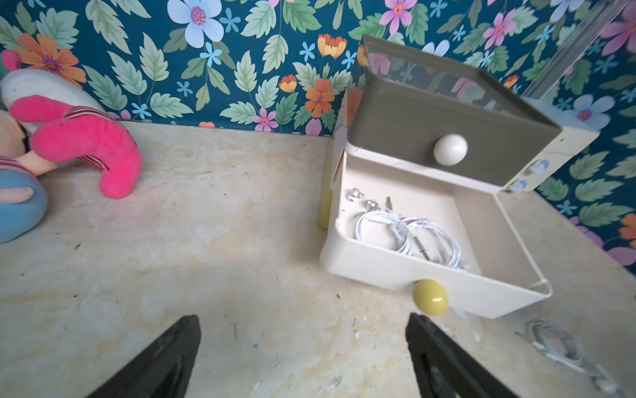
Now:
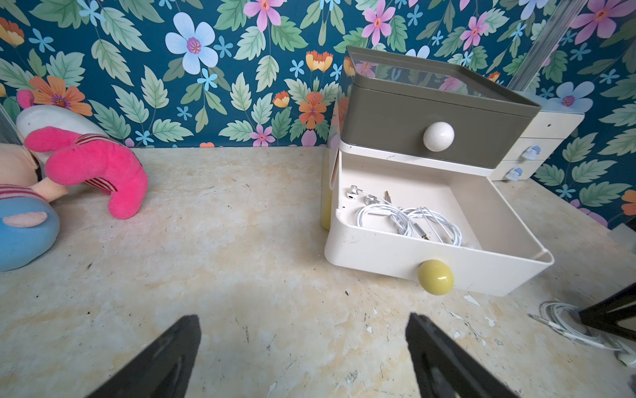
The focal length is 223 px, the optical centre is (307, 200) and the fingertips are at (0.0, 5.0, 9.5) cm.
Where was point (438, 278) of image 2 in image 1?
[433, 300]
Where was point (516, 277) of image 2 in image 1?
[511, 304]
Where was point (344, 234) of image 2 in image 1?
[342, 246]
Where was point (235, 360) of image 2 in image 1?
[221, 356]
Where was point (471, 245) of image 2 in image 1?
[469, 264]
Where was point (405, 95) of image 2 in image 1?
[420, 101]
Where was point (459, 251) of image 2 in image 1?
[457, 275]
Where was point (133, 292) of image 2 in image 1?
[122, 278]
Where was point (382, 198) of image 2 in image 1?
[384, 204]
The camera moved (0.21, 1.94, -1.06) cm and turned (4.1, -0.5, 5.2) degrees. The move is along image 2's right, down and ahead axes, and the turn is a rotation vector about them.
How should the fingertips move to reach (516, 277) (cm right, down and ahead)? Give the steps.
Same point in image 1: (511, 304)
Lens distortion: small
With the camera's turn undone = (511, 304) rotated by (-4.1, 0.5, -5.2) degrees = (531, 305)
Disparity in y = 305 - 277 = 28 px
Pixels from centre = 305 - 200 = 105 px
Depth = (focal length * move down - pixels from centre * move ahead) / disparity = (223 * 1.94 - 105 * (-1.06)) / 28 = (432.62 - (-111.3)) / 28 = 543.92 / 28 = 19.4 cm
Right of the camera ≈ 18.4 cm
Down from the camera ≈ 6.3 cm
Offset = (right, down, depth) - fingertips = (18.4, 6.3, 19.4) - (0.0, 5.0, 9.5) = (18.4, 1.3, 9.9) cm
Between the fingers? no
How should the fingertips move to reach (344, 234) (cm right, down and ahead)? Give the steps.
Same point in image 1: (342, 246)
Lens distortion: small
With the camera's turn undone = (342, 246) rotated by (-4.1, 0.5, -5.2) degrees = (349, 259)
Disparity in y = 259 - 234 = 25 px
Pixels from centre = 259 - 200 = 59 px
Depth = (focal length * move down - pixels from centre * move ahead) / disparity = (223 * 1.94 - 59 * (-1.06)) / 25 = (432.62 - (-62.54)) / 25 = 495.16 / 25 = 19.8 cm
Right of the camera ≈ 3.3 cm
Down from the camera ≈ 2.8 cm
Offset = (right, down, depth) - fingertips = (3.3, 2.8, 19.8) - (0.0, 5.0, 9.5) = (3.3, -2.2, 10.3) cm
Between the fingers? no
